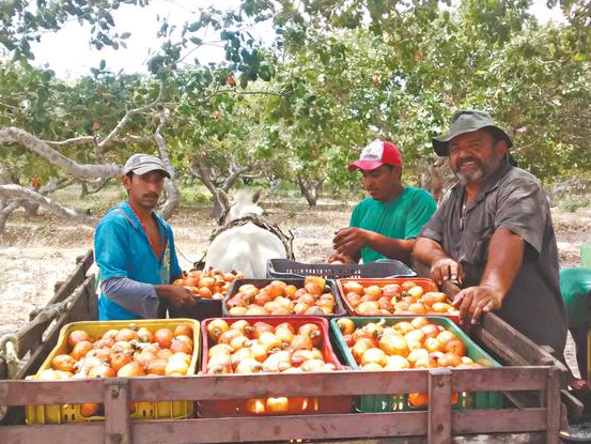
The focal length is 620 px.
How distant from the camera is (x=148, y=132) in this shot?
9.14 meters

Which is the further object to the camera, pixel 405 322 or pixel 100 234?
pixel 100 234

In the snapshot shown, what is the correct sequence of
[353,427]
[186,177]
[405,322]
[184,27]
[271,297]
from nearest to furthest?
[353,427] → [405,322] → [271,297] → [184,27] → [186,177]

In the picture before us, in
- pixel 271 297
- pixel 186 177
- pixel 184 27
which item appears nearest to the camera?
pixel 271 297

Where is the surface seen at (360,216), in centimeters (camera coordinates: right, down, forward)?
(50, -4, 472)

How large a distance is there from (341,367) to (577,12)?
7.44 metres

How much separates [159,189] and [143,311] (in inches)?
29.3

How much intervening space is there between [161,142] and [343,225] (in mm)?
17625

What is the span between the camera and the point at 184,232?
22.3 m

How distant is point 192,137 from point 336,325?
6.81 metres

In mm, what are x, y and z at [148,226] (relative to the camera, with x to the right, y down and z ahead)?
(-855, 25, 3686)

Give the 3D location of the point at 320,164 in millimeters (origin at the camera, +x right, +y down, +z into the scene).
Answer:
(926, -2148, 23076)

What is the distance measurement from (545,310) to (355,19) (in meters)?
5.46

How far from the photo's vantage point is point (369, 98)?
13.4 meters

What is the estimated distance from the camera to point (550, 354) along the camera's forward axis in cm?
206

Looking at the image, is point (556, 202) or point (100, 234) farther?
point (556, 202)

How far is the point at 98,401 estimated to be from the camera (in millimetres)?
1815

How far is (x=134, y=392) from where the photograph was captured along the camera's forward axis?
5.95 feet

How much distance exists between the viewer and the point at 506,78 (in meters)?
13.6

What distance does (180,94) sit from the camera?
6854mm

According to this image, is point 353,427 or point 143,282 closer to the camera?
point 353,427

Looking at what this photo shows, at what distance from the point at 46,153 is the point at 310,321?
498 cm

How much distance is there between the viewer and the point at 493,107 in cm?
1379
